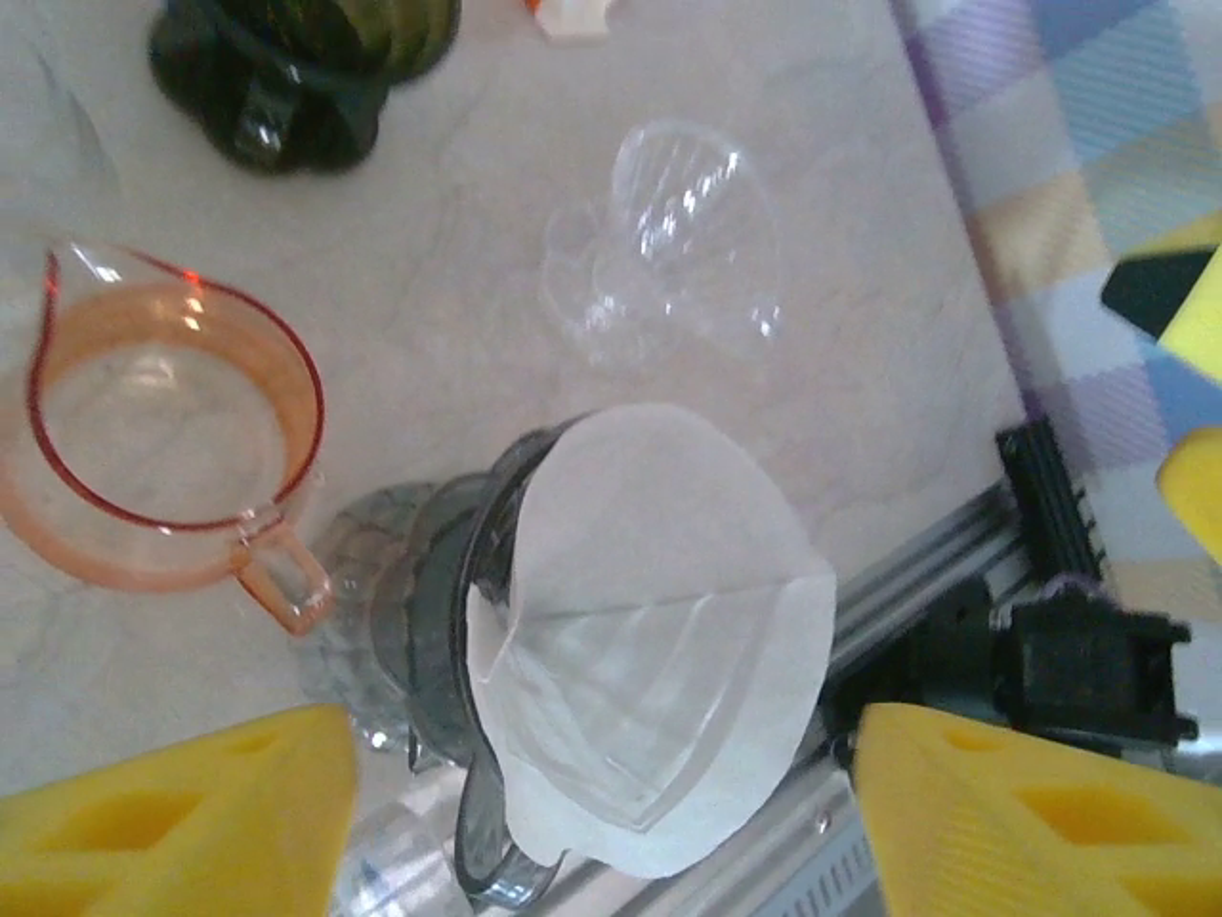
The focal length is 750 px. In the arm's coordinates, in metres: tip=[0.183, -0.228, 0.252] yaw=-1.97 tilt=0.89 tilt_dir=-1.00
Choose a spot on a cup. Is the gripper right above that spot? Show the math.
Cup: at (163, 405)
Where the gripper would land: (242, 679)
Error right in the image ≈ -0.038 m
Error up in the image ≈ 0.101 m
Image right, in the arm's axes = (cos(yaw), sin(yaw)) = (cos(-1.97), sin(-1.97)) = (-0.389, -0.921)
Image up, in the arm's axes = (-sin(yaw), cos(yaw)) = (0.921, -0.389)
Move = error right × image right + error up × image up = -0.038 × (-0.389, -0.921) + 0.101 × (0.921, -0.389) = (0.108, -0.004) m
New position = tip + move = (0.183, -0.228) + (0.108, -0.004) = (0.291, -0.232) m
Distance to move = √(0.108² + (-0.004)²) = 0.108 m
Lined up (within 0.02 m)? 0.108 ≥ 0.02, so no
